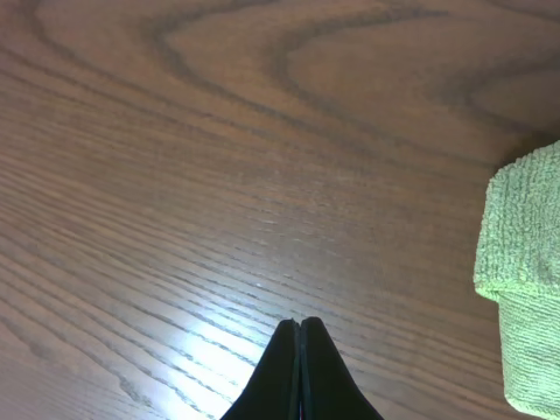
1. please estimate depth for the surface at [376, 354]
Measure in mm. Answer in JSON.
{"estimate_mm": 221}
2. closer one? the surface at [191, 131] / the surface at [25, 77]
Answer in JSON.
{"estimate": "surface at [191, 131]"}
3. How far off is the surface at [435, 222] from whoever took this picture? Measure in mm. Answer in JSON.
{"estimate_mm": 211}
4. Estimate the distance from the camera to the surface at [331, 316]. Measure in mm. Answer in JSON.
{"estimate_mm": 228}
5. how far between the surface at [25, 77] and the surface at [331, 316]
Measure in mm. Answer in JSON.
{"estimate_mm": 285}
